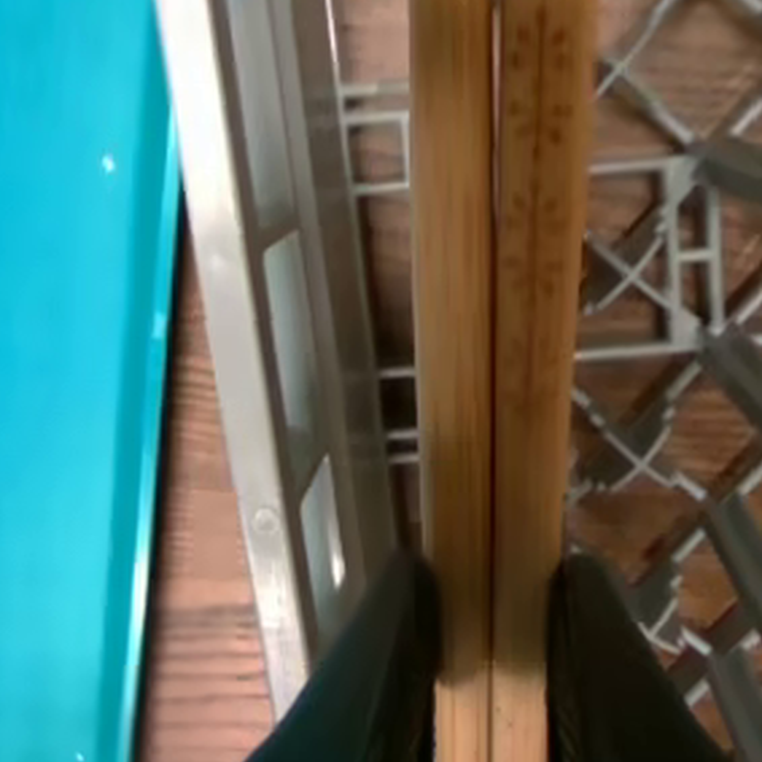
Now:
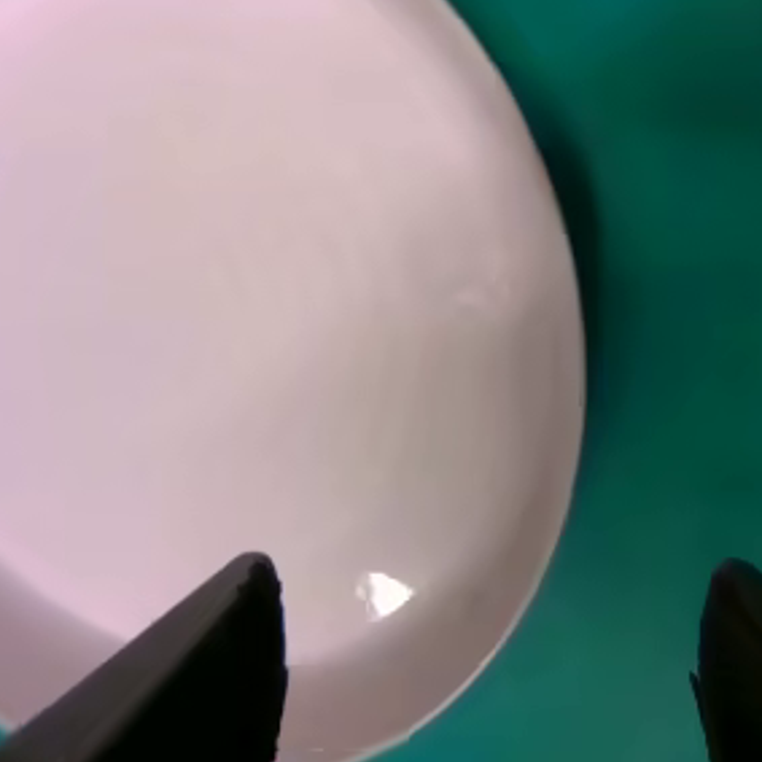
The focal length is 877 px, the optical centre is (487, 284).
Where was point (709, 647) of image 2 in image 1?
on the gripper
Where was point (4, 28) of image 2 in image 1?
out of view
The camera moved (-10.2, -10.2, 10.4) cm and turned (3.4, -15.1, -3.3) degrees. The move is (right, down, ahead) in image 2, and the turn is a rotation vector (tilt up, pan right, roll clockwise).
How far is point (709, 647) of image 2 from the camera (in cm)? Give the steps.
In image 1: it moves with the camera, so can't triangulate
Estimated depth ≈ 9.3 cm
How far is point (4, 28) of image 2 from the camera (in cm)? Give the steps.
In image 1: out of view, so can't triangulate
Estimated depth ≈ 18.2 cm
